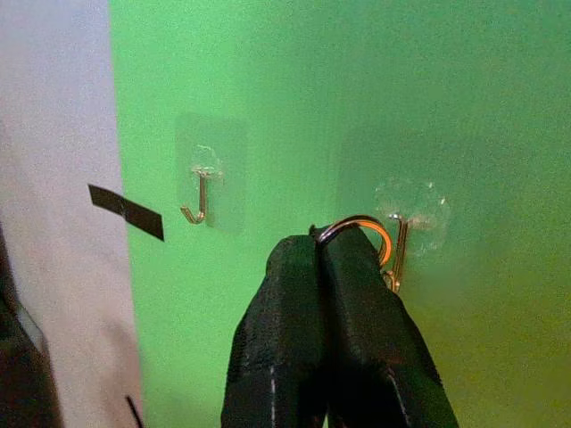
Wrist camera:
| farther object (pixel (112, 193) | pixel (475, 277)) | Pixel (112, 193) |
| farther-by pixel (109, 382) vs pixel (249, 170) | 8.3 inches |
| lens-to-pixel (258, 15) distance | 5.8 inches |
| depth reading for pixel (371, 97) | 4.8 inches |
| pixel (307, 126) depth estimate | 5.6 inches |
